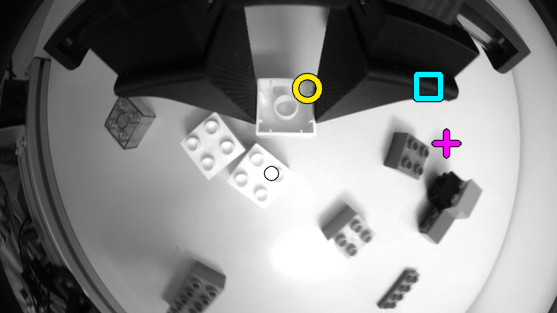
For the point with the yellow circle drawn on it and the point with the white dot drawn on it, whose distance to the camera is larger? The point with the white dot drawn on it is the farther one.
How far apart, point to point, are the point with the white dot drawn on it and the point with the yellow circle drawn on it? It comes to 5.5 cm.
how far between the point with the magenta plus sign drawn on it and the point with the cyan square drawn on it 18.9 cm or so.
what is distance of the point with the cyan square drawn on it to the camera 3.7 cm.
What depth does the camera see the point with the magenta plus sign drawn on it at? About 16.4 cm from the camera.
